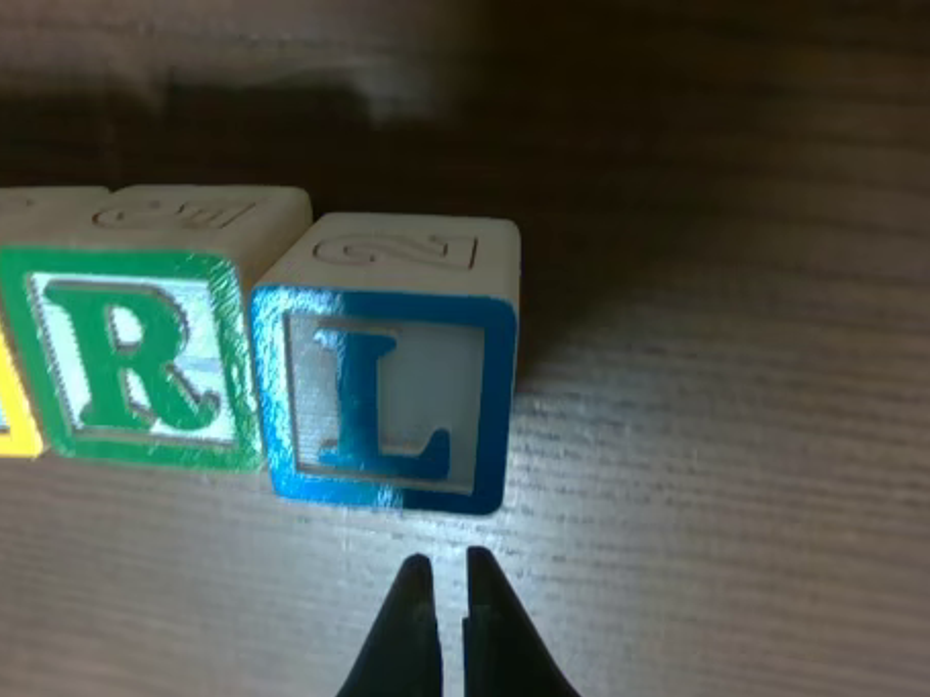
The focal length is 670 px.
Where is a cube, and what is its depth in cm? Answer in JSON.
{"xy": [387, 295], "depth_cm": 7.1}
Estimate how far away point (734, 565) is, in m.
0.119
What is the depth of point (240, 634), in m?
0.146
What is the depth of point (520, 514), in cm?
12.0
